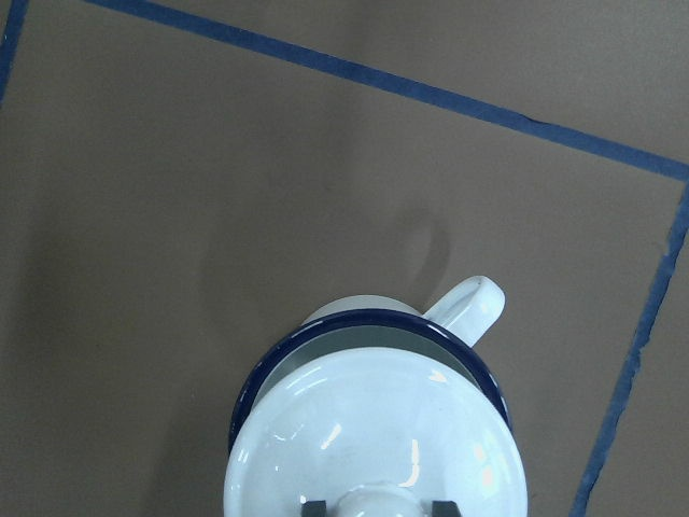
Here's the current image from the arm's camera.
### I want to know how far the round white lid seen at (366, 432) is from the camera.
Somewhere near 14.5cm.

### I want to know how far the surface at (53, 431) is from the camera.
Somewhere near 28.9cm.

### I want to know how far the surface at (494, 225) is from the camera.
Somewhere near 28.1cm.

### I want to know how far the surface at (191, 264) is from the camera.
Somewhere near 28.6cm.

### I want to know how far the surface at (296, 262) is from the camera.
Somewhere near 28.5cm.

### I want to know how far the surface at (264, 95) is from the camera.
Somewhere near 27.9cm.

